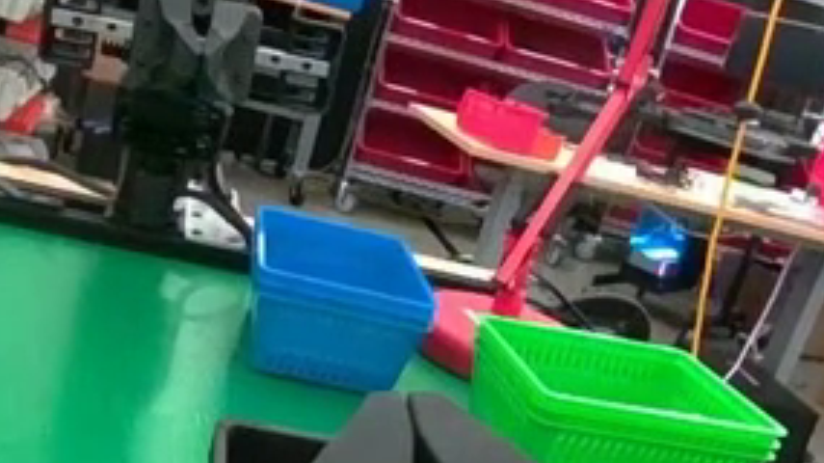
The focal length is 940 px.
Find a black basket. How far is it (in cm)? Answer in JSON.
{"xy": [264, 455], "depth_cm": 37.7}
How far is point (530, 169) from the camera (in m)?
2.50
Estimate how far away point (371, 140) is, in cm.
459.8
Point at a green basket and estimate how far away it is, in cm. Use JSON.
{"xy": [631, 421], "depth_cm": 48.9}
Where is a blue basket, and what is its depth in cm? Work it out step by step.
Position in the image: (342, 311)
Edge pixels: (256, 285), (430, 326)
Span in pixels = sqrt((430 - 256)^2 + (326 - 285)^2) = 179 px
Physical span: about 10.9 cm
Distance = focal length * physical span / span in pixels = 940 * 10.9 / 179 = 57.2 cm
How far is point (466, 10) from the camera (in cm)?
447.5
